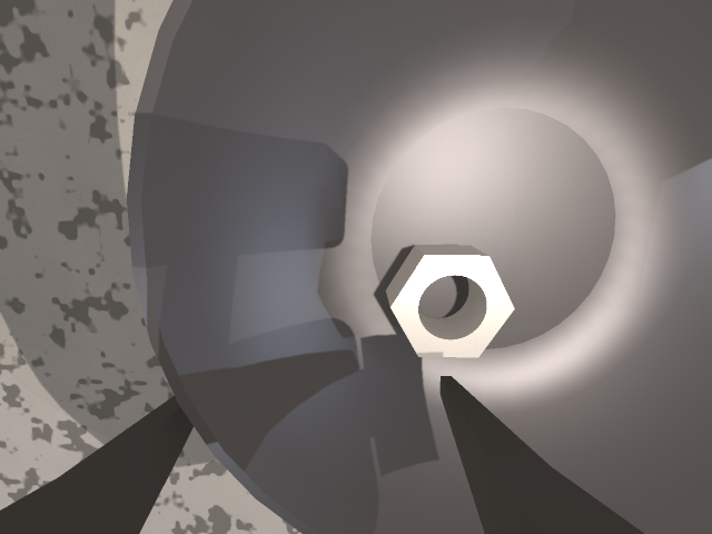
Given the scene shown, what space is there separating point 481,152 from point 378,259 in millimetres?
47

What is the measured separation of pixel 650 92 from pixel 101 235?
0.178 m

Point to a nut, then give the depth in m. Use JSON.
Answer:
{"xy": [464, 323], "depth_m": 0.114}

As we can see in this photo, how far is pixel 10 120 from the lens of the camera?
0.112 meters

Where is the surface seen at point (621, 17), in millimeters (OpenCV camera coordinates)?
(70, -66, 93)

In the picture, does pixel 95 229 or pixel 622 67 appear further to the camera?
pixel 95 229

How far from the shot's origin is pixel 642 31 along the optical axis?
0.094 meters

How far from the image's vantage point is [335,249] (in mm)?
117

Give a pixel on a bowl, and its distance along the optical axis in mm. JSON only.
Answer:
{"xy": [394, 159], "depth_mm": 111}

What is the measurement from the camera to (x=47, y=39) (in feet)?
0.351

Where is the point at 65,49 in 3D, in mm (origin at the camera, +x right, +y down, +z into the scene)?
(-89, -66, 108)

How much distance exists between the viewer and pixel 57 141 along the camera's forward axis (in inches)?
4.49

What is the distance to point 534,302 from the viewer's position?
123 millimetres

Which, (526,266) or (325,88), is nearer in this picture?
(325,88)

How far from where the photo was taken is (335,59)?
0.092m

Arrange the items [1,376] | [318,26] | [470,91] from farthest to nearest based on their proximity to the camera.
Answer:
[1,376], [470,91], [318,26]

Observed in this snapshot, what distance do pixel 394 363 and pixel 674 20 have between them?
12.4 centimetres

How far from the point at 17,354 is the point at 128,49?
11.7 cm

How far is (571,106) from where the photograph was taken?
10.7 cm
